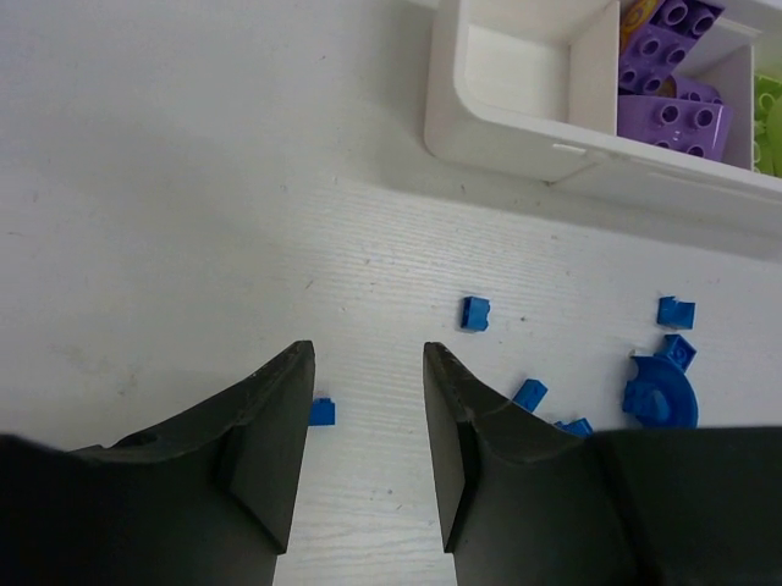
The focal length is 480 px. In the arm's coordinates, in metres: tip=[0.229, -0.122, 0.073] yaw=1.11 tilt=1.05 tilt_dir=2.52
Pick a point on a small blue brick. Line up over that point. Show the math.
Small blue brick: pixel (477, 308)
Spot straight below the gripper: (337, 356)
Gap right in the image ≈ 0.066 m
Gap up in the image ≈ 0.023 m
Image right, in the arm's axes = (cos(yaw), sin(yaw)) = (cos(1.11), sin(1.11)) = (0.445, 0.896)
Image up, in the arm's axes = (-sin(yaw), cos(yaw)) = (-0.896, 0.445)
Move = gap right * image right + gap up * image up = 0.066 * (0.445, 0.896) + 0.023 * (-0.896, 0.445) = (0.009, 0.069) m
Target = tip + move = (0.229, -0.122) + (0.009, 0.069) = (0.238, -0.053) m
Length of the move = sqrt(0.009^2 + 0.069^2) = 0.070 m
Lined up to begin with (within 0.02 m)? 0.070 >= 0.02, so no
